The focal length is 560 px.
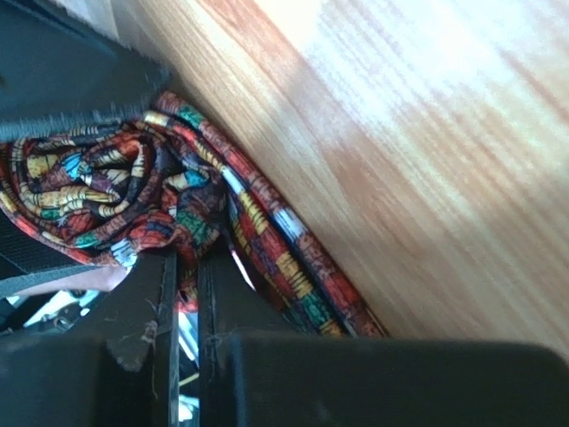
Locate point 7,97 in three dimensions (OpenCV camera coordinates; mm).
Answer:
(-59, -24, 110)

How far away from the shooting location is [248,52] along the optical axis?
0.278 ft

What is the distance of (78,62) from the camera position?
0.115 metres

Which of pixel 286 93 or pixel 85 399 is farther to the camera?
pixel 286 93

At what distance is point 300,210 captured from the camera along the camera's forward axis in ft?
0.349

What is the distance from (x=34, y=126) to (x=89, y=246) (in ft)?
0.114

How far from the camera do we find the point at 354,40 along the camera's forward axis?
0.201 ft

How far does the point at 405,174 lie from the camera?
0.069 meters

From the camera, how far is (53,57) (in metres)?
0.115

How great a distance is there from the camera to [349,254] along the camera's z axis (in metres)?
0.099

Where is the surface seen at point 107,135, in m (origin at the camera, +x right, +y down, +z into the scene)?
(-0.043, -0.019, 0.129)

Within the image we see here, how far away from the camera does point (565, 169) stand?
49mm

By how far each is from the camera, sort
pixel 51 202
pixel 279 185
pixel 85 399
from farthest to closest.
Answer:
1. pixel 51 202
2. pixel 279 185
3. pixel 85 399

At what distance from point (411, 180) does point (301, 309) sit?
50 mm

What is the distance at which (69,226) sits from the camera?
0.131 meters

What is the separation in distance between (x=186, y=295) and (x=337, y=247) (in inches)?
1.10

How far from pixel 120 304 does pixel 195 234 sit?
0.114 feet

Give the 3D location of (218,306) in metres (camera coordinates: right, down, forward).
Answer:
(-0.011, 0.015, 0.093)

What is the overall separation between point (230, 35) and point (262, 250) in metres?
0.047

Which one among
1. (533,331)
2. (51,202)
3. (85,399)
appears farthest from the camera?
(51,202)

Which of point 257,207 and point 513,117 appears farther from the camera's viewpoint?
point 257,207

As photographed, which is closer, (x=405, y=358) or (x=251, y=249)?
(x=405, y=358)
